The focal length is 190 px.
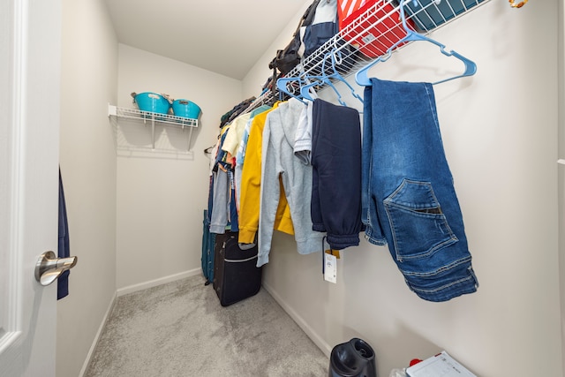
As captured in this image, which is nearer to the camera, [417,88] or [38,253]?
[38,253]

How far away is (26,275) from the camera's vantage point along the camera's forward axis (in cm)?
40

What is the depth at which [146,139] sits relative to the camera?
6.78 feet

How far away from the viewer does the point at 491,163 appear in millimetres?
677

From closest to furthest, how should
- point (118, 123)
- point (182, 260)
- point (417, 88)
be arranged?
point (417, 88)
point (118, 123)
point (182, 260)

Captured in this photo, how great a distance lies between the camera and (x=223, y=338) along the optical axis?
1438mm

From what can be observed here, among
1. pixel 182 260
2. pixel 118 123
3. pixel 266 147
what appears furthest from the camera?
pixel 182 260

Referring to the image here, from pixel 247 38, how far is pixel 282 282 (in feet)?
7.64

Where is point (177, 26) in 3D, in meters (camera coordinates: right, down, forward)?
(-0.92, -1.43, 1.71)

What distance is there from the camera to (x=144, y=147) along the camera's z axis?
2.06m

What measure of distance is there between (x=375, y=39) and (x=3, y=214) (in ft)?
3.96

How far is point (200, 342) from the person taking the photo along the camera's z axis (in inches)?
55.4

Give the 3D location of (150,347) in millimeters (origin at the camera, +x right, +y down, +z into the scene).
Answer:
(-926, 1115, 1368)

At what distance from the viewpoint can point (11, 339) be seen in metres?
0.35

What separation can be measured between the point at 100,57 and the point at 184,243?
1.85 m

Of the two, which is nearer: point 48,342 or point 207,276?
point 48,342

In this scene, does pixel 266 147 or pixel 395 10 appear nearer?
pixel 395 10

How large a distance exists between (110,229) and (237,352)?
1.52 meters

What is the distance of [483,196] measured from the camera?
697mm

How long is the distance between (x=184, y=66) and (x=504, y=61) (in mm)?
2643

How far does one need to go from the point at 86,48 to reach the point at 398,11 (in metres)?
1.68

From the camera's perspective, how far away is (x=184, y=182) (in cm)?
230

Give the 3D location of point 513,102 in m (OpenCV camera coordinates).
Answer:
(0.74, -0.28, 0.63)
